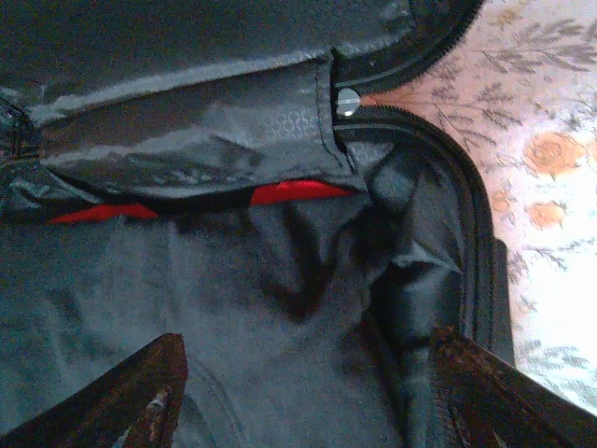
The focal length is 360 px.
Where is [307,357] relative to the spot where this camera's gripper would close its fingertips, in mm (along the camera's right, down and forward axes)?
(1, 27, 69)

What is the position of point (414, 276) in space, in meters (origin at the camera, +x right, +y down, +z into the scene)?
(0.055, 0.024, 0.175)

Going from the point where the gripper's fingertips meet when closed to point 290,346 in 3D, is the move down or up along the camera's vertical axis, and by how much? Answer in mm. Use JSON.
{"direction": "down", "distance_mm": 23}

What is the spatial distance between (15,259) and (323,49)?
28.1 cm

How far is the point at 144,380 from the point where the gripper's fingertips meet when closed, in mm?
41

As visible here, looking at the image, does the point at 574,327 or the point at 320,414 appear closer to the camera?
the point at 320,414

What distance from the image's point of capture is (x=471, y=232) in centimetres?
14.3

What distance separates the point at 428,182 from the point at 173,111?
0.150 m

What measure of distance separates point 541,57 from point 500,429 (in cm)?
25.4

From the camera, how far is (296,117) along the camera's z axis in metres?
0.184

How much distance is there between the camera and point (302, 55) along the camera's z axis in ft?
0.584

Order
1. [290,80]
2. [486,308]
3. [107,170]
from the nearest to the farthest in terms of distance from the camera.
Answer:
1. [486,308]
2. [290,80]
3. [107,170]

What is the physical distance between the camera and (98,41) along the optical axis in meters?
0.212

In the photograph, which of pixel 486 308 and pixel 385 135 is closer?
pixel 486 308

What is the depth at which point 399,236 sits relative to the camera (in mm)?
181

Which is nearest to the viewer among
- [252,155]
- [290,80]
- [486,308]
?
[486,308]

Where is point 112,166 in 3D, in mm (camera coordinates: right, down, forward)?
(-128, -41, 246)

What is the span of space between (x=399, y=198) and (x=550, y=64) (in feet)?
0.485

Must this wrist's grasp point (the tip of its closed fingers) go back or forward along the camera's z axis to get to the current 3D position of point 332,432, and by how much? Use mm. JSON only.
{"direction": "forward", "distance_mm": 57}

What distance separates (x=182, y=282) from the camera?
0.750 ft

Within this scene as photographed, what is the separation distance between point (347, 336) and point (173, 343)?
0.312ft

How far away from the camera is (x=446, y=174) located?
0.516 feet

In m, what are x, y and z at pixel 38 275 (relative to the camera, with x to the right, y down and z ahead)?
(-0.203, 0.037, 0.279)

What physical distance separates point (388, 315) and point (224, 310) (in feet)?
0.286

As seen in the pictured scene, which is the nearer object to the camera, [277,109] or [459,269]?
[459,269]

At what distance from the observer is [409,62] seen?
159 mm

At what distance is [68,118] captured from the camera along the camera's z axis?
0.831 ft
